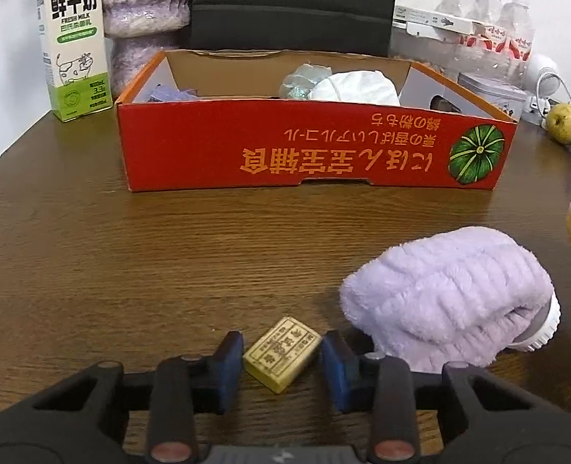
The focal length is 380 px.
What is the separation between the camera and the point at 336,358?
0.381 feet

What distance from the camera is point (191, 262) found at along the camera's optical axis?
0.22 metres

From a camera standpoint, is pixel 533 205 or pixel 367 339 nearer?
pixel 367 339

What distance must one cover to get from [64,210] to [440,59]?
1.656ft

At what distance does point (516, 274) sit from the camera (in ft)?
0.45

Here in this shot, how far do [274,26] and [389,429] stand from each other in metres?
0.47

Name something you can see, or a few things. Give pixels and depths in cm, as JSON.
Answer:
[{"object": "open red cardboard box", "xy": [317, 156], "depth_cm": 27.7}, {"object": "soft purple fluffy cloth roll", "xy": [444, 300], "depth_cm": 13.0}, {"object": "brown wooden table", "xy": [82, 264], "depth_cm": 20.8}]

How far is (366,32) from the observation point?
0.43 m

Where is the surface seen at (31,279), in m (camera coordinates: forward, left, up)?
(0.193, 0.154, -0.027)

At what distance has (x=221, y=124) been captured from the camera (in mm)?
249

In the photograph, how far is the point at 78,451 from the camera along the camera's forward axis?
0.170 ft

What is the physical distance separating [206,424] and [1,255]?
187 millimetres

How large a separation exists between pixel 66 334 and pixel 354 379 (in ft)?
0.48

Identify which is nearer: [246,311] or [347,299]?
[347,299]

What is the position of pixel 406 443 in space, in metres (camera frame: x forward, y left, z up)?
(0.060, -0.023, -0.039)

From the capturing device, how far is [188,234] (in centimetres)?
23.8

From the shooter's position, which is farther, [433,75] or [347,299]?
[433,75]

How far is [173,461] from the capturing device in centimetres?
5.5
